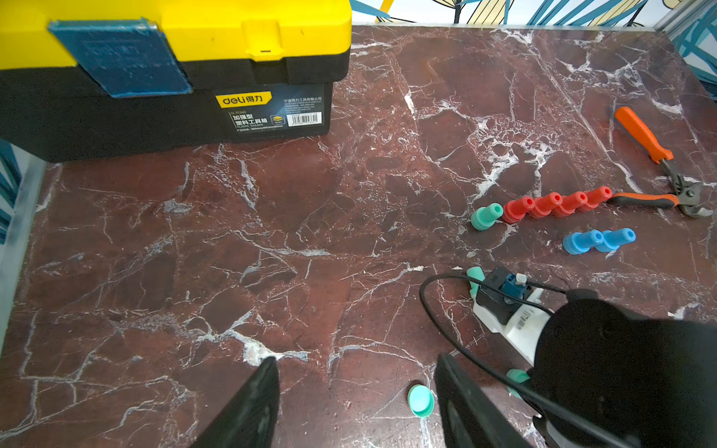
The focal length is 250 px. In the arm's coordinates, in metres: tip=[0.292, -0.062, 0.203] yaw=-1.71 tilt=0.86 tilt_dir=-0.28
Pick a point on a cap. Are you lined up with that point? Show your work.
Cap: at (420, 400)
Where the gripper would land, going straight down: (329, 343)
Error right in the picture: about 0.097 m
Error up in the picture: about -0.052 m
Picture right, in the arm's axes = (cos(yaw), sin(yaw)) = (cos(-1.71), sin(-1.71)) = (-0.139, -0.990)
Picture up, in the arm's axes = (-sin(yaw), cos(yaw)) = (0.990, -0.139)
Move = error right * picture right + error up * picture up = 0.097 * (-0.139, -0.990) + (-0.052) * (0.990, -0.139) = (-0.065, -0.089) m
Target = tip + move = (0.292, -0.062) + (-0.065, -0.089) = (0.227, -0.151) m
Length of the move = sqrt((-0.065)^2 + (-0.089)^2) = 0.110 m
Lined up (within 0.02 m)? 0.110 >= 0.02, so no
